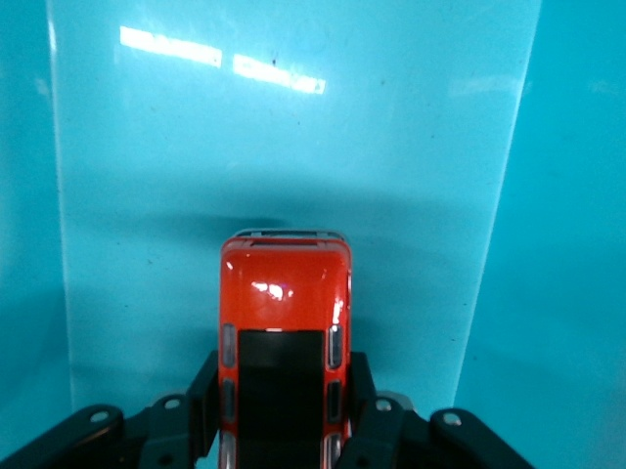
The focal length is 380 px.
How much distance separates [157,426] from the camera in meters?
0.106

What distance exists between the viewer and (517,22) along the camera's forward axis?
0.584ft

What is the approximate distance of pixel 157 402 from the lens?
11.7 cm

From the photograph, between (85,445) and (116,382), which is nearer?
(85,445)

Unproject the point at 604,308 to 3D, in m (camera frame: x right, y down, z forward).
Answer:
(0.104, 0.026, 0.135)

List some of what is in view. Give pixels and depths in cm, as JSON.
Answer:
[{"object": "bus", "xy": [283, 338], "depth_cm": 12.8}]

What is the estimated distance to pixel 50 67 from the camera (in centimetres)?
15.8

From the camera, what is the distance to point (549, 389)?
15.6 centimetres

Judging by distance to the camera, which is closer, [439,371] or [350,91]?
[350,91]

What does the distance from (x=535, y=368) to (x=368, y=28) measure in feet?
0.554

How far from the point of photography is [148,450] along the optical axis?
0.297ft

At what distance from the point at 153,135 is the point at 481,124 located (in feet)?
0.516

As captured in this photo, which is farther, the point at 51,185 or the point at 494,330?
the point at 494,330

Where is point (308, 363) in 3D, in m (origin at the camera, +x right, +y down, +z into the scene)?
(-0.002, 0.044, 0.129)

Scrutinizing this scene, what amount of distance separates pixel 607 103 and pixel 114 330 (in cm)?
23.7

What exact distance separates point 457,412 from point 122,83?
0.179 metres

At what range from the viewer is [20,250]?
0.152 metres

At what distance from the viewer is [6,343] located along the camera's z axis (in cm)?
15.0
